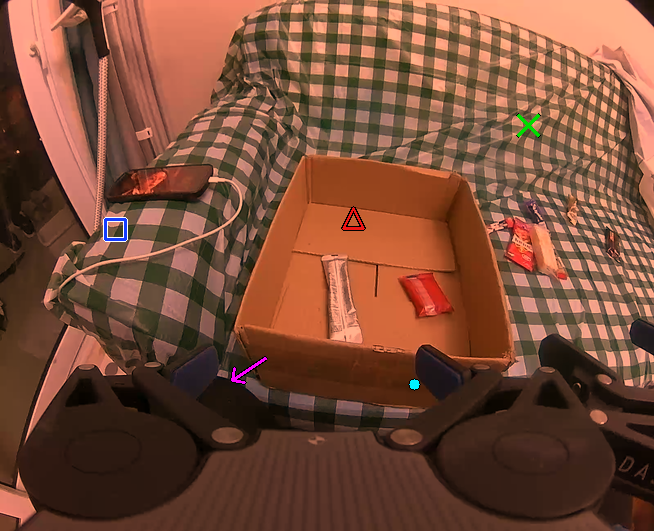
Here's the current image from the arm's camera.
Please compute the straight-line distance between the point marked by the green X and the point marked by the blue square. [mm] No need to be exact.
924
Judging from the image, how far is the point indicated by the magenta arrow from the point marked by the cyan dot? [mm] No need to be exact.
236
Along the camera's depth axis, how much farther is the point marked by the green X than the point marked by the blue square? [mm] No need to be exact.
297
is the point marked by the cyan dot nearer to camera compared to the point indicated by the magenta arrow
Yes.
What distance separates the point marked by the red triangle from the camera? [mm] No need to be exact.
543
